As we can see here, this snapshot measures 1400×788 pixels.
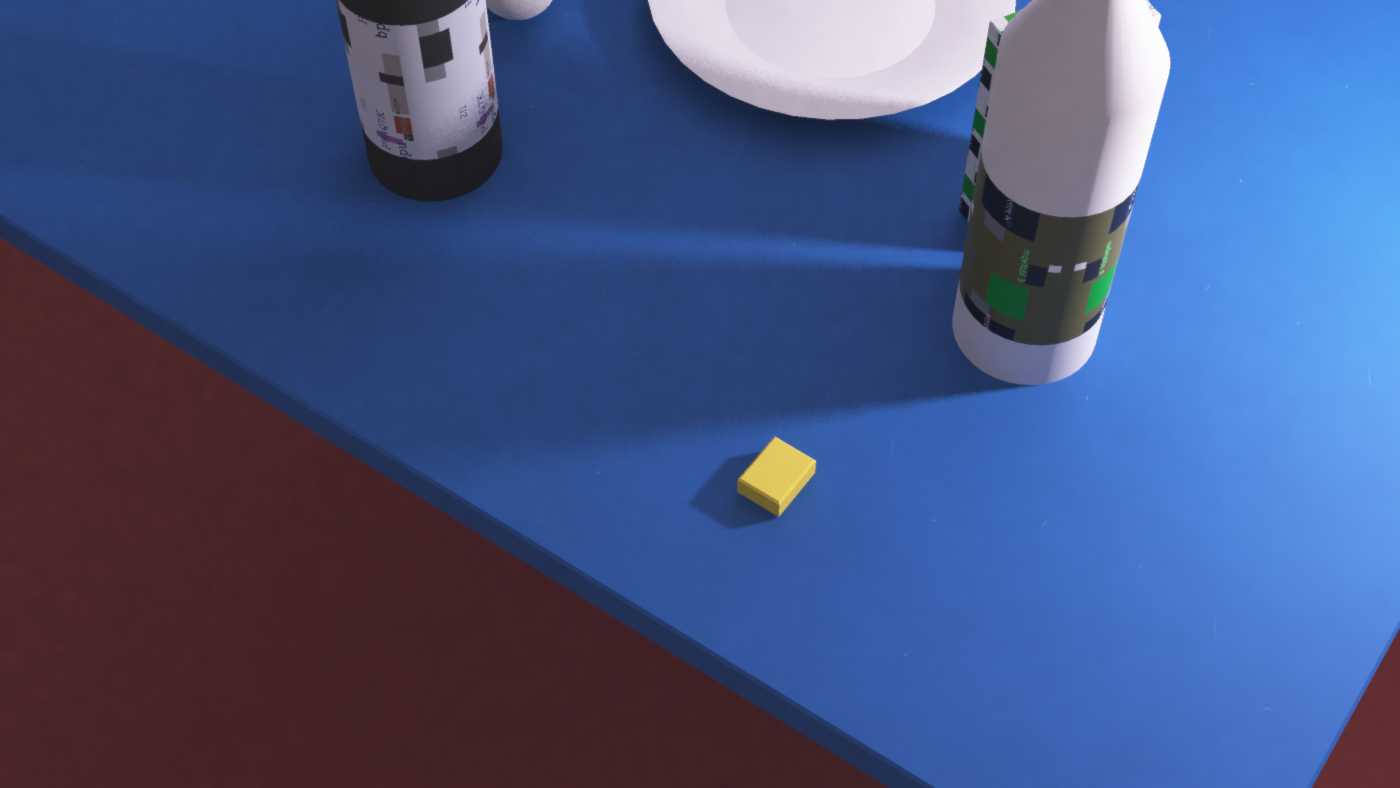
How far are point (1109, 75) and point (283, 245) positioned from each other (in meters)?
0.540

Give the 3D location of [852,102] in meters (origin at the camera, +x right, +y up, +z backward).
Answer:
(0.100, 0.191, -1.306)

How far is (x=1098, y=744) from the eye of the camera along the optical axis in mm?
1058

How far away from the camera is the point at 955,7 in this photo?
136.6 cm

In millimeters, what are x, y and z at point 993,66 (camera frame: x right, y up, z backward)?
(170, 190, -1153)

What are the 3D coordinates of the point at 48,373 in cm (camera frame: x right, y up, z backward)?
(-75.2, 2.4, -229.6)

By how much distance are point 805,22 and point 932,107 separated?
0.367 ft

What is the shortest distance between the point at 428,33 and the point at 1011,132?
1.149 feet

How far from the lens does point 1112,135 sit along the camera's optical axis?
101.7 cm

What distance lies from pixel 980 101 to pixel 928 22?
0.646ft

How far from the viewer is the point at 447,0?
1.147m

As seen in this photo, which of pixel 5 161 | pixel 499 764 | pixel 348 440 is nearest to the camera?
pixel 348 440

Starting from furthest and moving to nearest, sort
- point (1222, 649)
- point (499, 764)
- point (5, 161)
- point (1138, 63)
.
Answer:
point (499, 764), point (5, 161), point (1222, 649), point (1138, 63)

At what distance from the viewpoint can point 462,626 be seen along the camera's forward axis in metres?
2.105

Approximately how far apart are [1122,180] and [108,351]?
5.106ft

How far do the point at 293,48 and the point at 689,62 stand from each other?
0.896 feet

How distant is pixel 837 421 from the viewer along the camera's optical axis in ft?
3.864

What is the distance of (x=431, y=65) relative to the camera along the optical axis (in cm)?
117.9

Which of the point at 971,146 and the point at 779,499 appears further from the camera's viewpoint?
the point at 971,146

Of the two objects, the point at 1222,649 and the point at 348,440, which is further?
the point at 348,440

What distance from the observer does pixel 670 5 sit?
135.6 centimetres

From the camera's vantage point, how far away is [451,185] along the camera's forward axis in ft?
4.159
